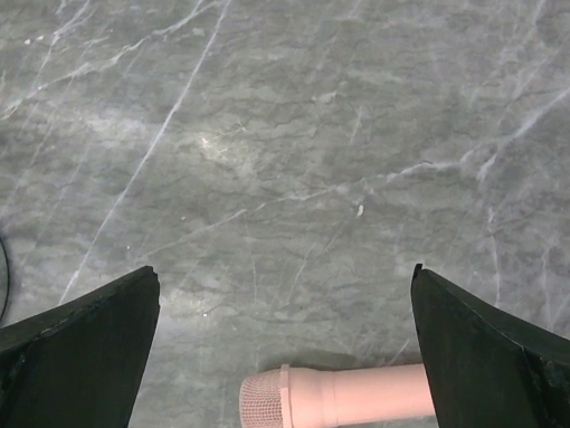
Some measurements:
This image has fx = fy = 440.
**Question:** So how far is the point at [165, 297] from the point at [59, 414]?
(A) 53.9 cm
(B) 11.2 cm
(C) 24.6 cm
**Answer:** C

**Question:** Would the point at [341, 312] be farther from the viewpoint than the point at [73, 378]?
(A) Yes
(B) No
**Answer:** A

**Question:** Quick one: depth of the point at [36, 350]?
(A) 13.3 cm
(B) 8.3 cm
**Answer:** B

**Question:** If I'm looking through this camera, how far away is the point at [284, 105]?
(A) 3.5 cm
(B) 31.8 cm
(C) 7.3 cm
(D) 15.2 cm
**Answer:** B

**Question:** Is the point at [165, 297] further away from the camera than the point at [59, 414]?
(A) Yes
(B) No
**Answer:** A

